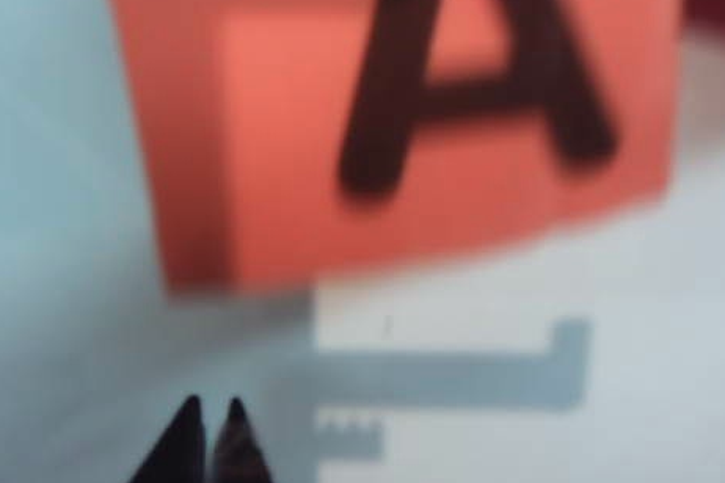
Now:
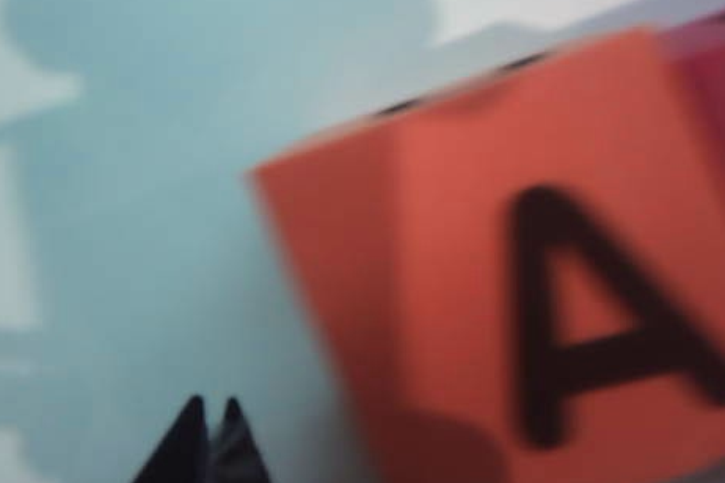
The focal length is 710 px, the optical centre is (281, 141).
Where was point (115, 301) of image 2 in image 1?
out of view
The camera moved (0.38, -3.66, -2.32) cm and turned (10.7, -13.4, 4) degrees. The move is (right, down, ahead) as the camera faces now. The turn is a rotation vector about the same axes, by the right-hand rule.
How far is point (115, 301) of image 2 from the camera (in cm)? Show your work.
In image 1: out of view, so can't triangulate
Estimated depth ≈ 15.2 cm
